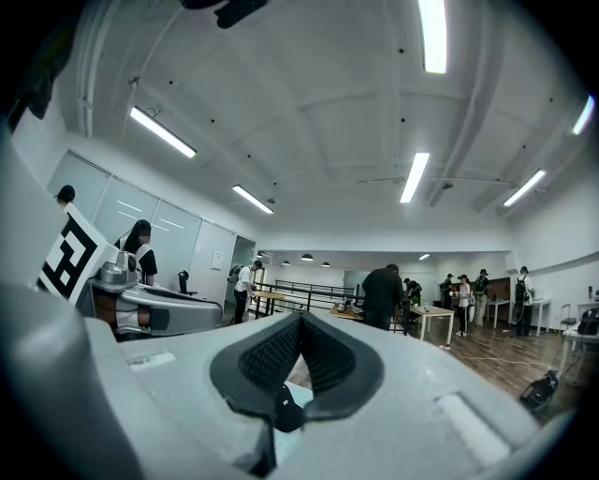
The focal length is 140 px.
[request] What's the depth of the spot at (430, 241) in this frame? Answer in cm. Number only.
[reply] 279.8
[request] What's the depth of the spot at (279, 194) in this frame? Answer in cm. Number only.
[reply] 394.6
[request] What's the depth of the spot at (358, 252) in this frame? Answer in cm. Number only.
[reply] 357.5
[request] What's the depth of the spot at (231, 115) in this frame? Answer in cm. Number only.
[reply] 180.2
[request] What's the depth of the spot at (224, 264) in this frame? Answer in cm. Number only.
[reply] 349.2
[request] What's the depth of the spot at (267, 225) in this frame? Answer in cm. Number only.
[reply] 493.5
